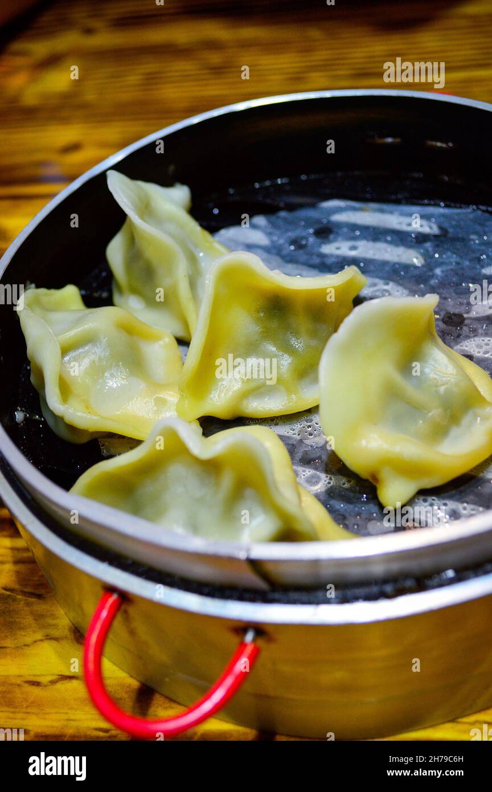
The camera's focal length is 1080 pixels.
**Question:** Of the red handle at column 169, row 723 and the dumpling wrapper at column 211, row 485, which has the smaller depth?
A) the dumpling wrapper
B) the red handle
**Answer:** B) the red handle

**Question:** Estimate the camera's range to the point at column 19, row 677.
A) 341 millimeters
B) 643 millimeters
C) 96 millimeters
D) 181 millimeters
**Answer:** A) 341 millimeters

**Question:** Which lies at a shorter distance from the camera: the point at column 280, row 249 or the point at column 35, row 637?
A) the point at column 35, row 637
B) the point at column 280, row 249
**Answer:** A) the point at column 35, row 637

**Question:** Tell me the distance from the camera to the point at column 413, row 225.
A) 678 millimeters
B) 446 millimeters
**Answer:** B) 446 millimeters

